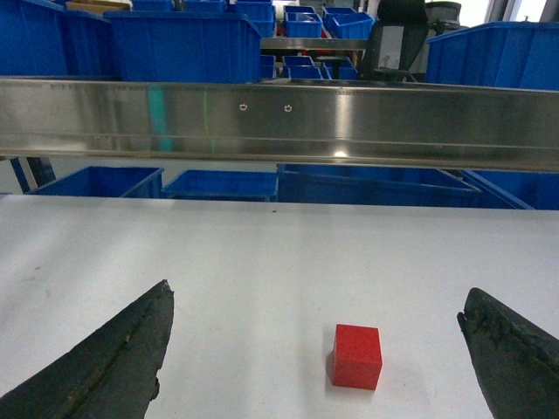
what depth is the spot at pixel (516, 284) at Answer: 40.7 cm
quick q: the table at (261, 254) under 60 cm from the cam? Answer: yes
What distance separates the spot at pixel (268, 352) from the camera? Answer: 31.5 cm
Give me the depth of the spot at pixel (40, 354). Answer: 30.7 cm
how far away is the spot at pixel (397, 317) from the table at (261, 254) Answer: 17.5 cm
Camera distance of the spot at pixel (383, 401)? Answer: 27.4 cm
